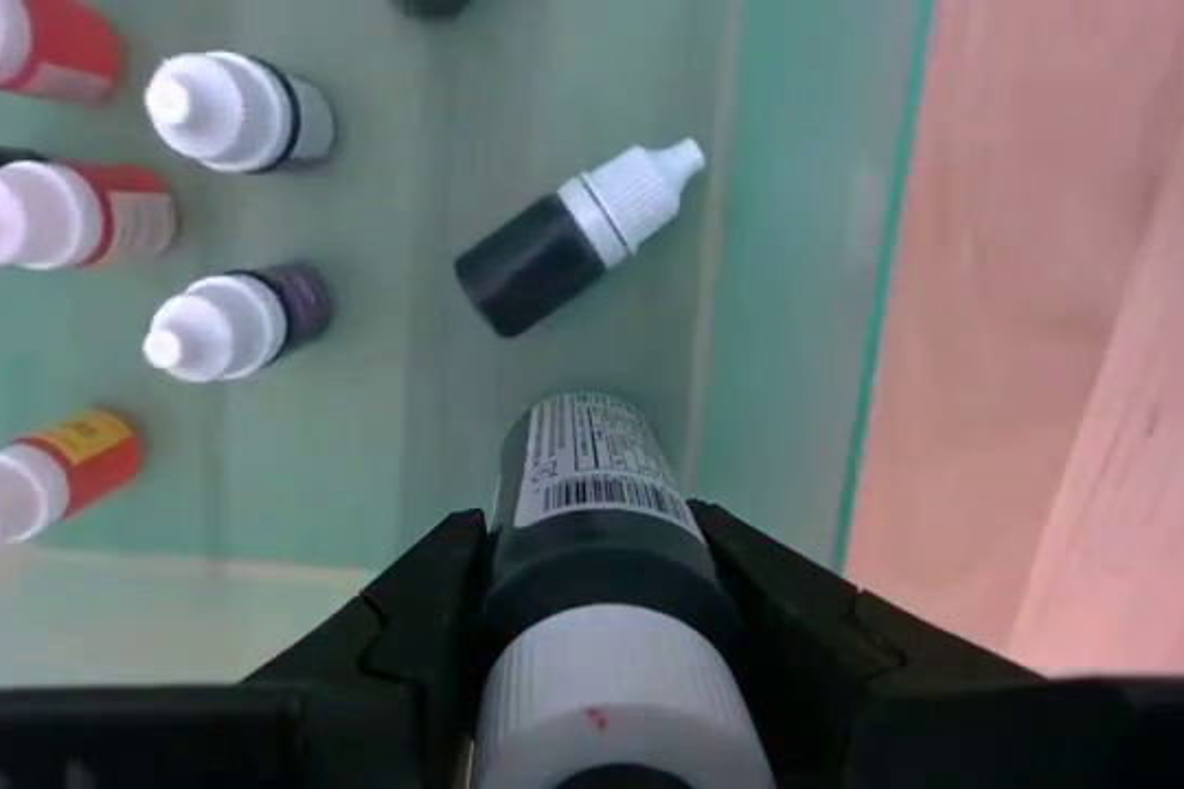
Where along the depth axis is the small bottle at (x=584, y=229), counting from the camera? Tell me briefly.
Answer: 0.126 m or so.
How long is the small bottle at (x=584, y=229) in reality? Tell me briefly.
Answer: I'd say 0.050 m.
need width of the dark food coloring bottle at (x=244, y=316)
Tell me briefly.
Answer: The dark food coloring bottle at (x=244, y=316): about 0.018 m.
